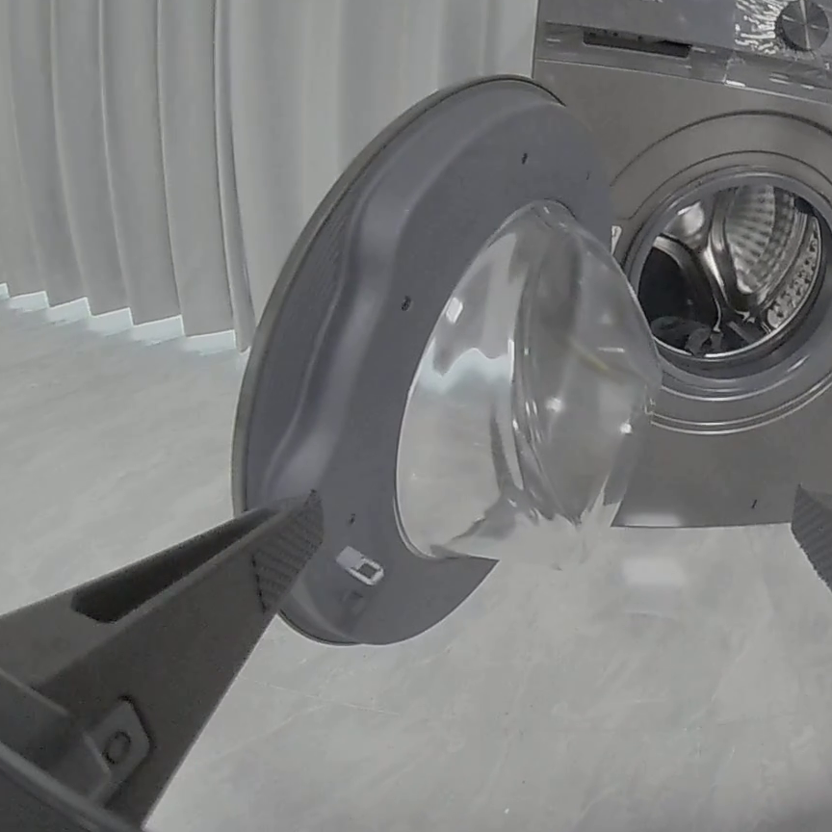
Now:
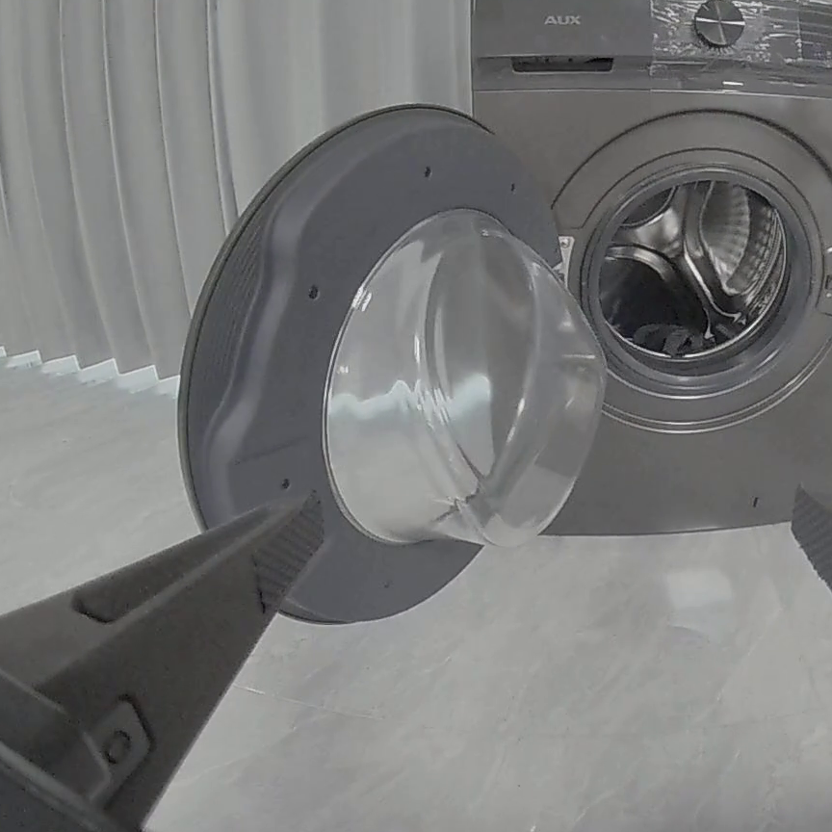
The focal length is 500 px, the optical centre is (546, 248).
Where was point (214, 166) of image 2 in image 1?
[211, 104]
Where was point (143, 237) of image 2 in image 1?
[127, 173]
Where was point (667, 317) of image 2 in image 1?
[680, 309]
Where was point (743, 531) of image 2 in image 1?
[737, 530]
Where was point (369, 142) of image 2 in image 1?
[474, 119]
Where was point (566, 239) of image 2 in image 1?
[615, 229]
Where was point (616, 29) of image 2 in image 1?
[698, 14]
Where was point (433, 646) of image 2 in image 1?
[431, 635]
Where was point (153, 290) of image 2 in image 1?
[134, 230]
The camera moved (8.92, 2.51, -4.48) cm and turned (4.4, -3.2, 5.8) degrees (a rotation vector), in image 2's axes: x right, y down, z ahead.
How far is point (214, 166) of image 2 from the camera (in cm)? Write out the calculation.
Same point in image 1: (211, 104)
Lens distortion: too large to triangulate
Depth by eye ≈ 104.3 cm
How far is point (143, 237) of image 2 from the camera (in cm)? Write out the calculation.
Same point in image 1: (127, 173)
Lens distortion: too large to triangulate
Depth by eye ≈ 108.6 cm
